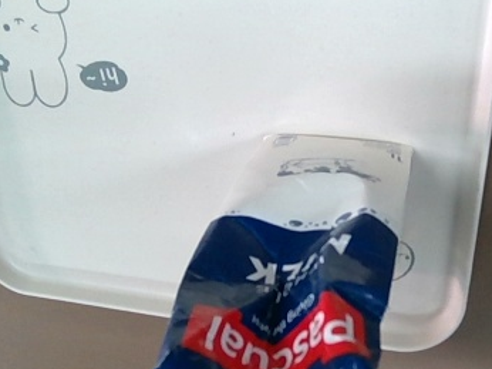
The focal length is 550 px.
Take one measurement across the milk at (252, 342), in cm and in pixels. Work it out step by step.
Actual size ≈ 4.8 cm
Opposite edges: (164, 339), (380, 347)
Size in the image = sqrt((380 - 164)^2 + (347 - 339)^2) = 216 px
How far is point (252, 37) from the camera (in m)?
0.270
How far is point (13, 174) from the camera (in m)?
0.336
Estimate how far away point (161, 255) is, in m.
0.334
